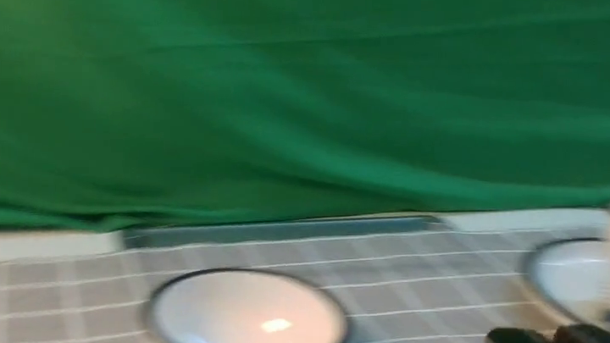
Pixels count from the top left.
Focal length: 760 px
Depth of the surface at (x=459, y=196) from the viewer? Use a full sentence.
The surface at (x=459, y=196) is at a depth of 73.7 cm.
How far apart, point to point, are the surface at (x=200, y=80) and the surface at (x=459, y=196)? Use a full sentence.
The distance separating the surface at (x=200, y=80) and the surface at (x=459, y=196) is roughly 27.5 cm.
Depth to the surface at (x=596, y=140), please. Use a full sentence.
The distance between the camera and the surface at (x=596, y=140) comes out to 77.7 cm.
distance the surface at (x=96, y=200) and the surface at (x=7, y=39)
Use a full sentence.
The distance separating the surface at (x=96, y=200) and the surface at (x=7, y=39) is roughly 14.7 cm.
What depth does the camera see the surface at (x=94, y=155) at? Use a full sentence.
The scene depth at the surface at (x=94, y=155) is 62.0 cm.
